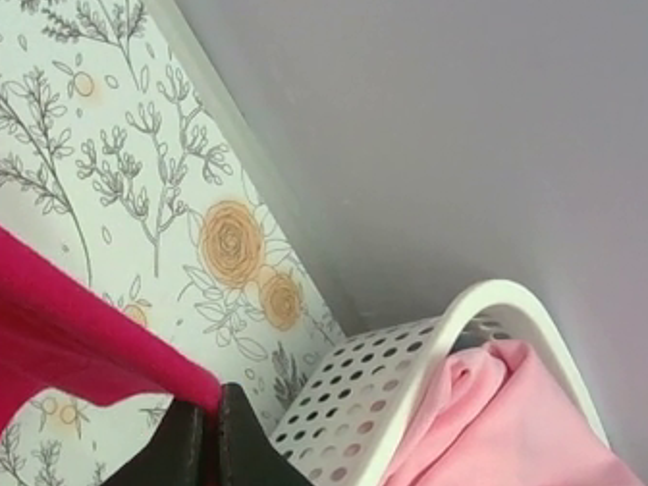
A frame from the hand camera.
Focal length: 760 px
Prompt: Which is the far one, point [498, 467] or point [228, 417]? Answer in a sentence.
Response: I'd go with point [498, 467].

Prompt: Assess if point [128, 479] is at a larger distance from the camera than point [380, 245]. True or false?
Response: false

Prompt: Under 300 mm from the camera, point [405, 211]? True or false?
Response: false

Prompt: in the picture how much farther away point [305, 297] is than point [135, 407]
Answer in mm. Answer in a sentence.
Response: It's 87 mm deeper.

